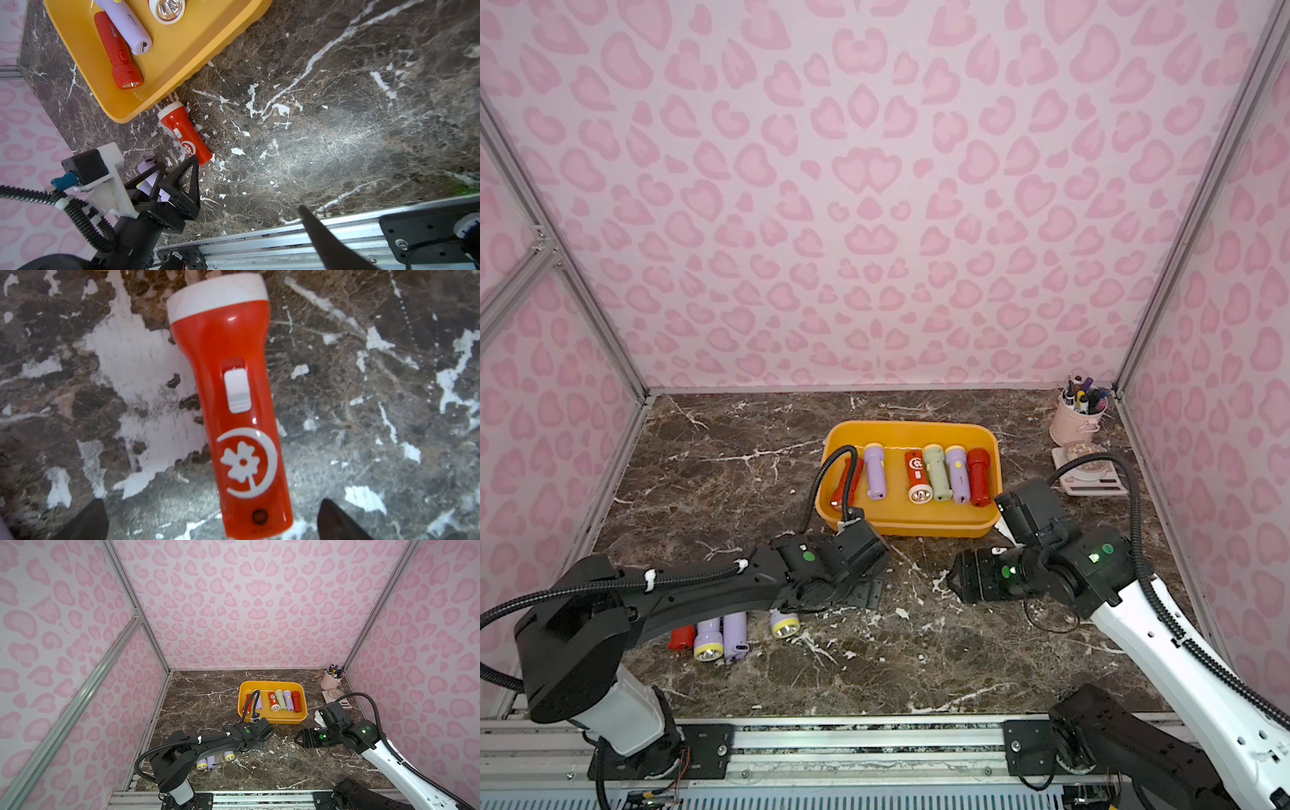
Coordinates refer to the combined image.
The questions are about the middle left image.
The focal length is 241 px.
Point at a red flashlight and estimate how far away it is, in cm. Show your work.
Location: (228, 402)
Edges: (213, 278), (258, 538)
Apparent size = √((258 - 213)² + (538 - 278)²) = 264 px
Actual size ≈ 11.2 cm
Distance = focal length × actual size / apparent size = 241 × 11.2 / 264 = 10.2 cm
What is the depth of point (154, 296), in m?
0.140
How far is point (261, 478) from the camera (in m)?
0.110
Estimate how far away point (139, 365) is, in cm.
14.1
